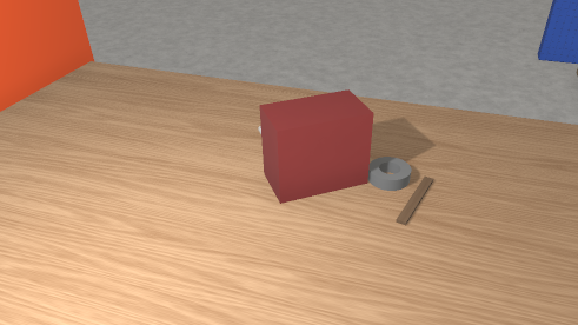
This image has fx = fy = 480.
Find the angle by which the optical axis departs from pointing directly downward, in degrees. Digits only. 57
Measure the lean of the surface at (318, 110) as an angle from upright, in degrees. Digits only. 90
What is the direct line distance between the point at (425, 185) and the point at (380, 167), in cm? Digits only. 7
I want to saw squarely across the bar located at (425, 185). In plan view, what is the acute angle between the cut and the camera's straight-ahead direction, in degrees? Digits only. 58
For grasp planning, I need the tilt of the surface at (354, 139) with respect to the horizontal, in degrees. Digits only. 90
